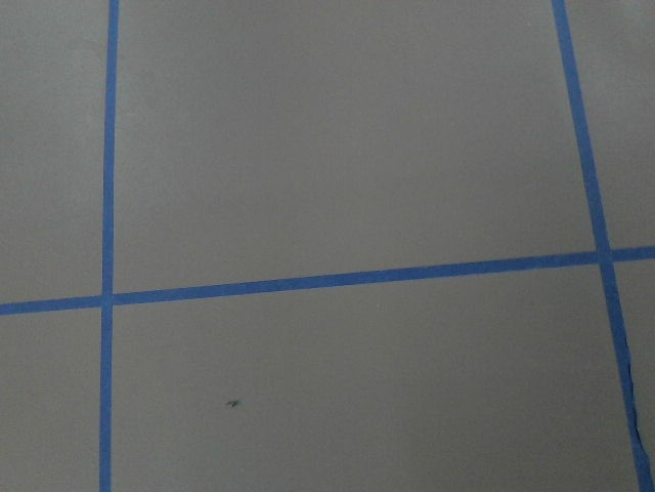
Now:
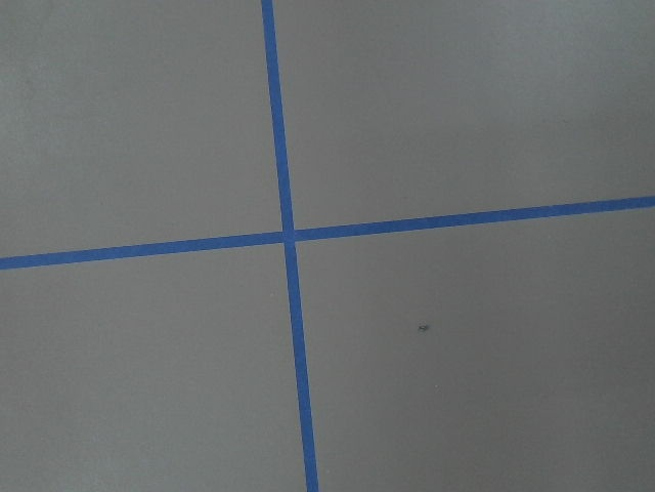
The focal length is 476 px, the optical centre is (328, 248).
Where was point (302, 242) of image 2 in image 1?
[119, 306]
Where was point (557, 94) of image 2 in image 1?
[394, 149]
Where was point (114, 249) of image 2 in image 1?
out of view
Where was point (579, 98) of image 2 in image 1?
[419, 152]
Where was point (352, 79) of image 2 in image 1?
[182, 142]
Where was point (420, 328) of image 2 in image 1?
[230, 404]
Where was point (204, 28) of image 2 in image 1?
[52, 100]
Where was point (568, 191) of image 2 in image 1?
[403, 253]
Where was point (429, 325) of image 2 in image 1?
[241, 401]
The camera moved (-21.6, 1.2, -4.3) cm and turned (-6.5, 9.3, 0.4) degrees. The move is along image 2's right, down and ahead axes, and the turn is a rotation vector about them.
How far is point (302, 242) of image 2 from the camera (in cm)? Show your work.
Match in image 1: (119, 306)
Lens distortion: small
Corrected for the turn = (119, 306) rotated by (6.5, -9.3, -0.4) degrees = (21, 256)
Disparity in x = 21 − 302 = -281 px
Pixels from centre = 21 − 328 = -307 px
Depth = (focal length × move right − pixels from centre × move ahead) / disparity = (476 × (-21.6) − (-307) × (-4.3)) / (-281) = (-10281.6 − 1320.1) / (-281) = -11601.7 / (-281) = 41.3 cm
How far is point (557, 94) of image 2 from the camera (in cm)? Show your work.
Match in image 1: (394, 149)
Lens distortion: small
Corrected for the turn = (394, 149) rotated by (6.5, -9.3, -0.4) degrees = (316, 92)
Disparity in x = 316 − 557 = -241 px
Pixels from centre = 316 − 328 = -12 px
Depth = (focal length × move right − pixels from centre × move ahead) / disparity = (476 × (-21.6) − (-12) × (-4.3)) / (-241) = (-10281.6 − 51.6) / (-241) = -10333.2 / (-241) = 42.9 cm
